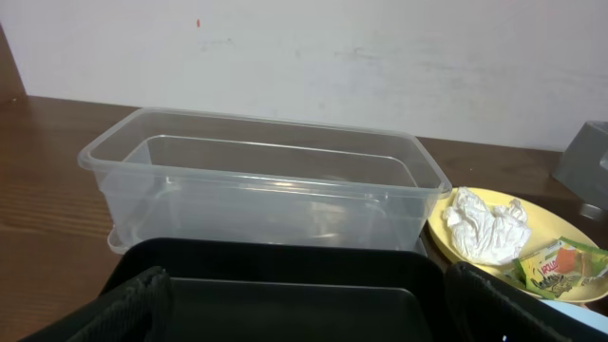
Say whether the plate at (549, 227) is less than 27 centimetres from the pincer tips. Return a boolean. False
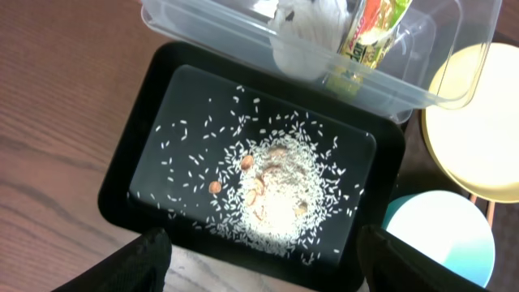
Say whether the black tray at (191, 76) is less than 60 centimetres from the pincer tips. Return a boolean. True
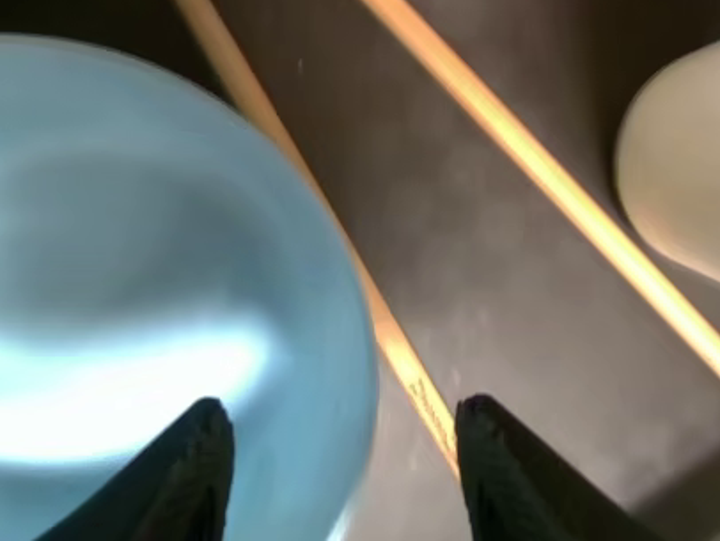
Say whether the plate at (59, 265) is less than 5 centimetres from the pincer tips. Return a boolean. False
